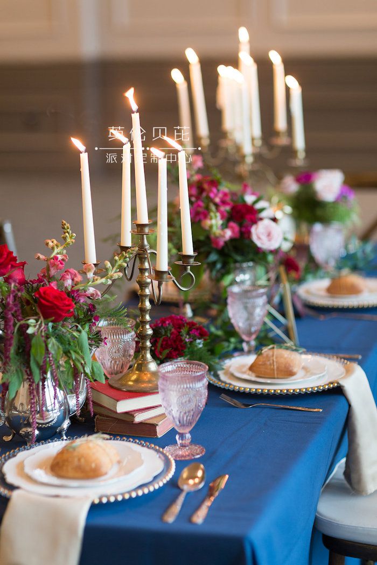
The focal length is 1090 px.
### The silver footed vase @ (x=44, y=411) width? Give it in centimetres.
12.9 centimetres.

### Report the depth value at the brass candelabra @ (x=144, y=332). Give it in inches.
90.4 inches.

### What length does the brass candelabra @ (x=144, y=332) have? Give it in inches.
13.9 inches.

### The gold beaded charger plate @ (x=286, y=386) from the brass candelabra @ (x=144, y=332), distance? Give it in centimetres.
37.3 centimetres.

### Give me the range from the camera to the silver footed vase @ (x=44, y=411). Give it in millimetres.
2145 millimetres.

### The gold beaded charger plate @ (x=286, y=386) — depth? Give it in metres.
2.453 metres.

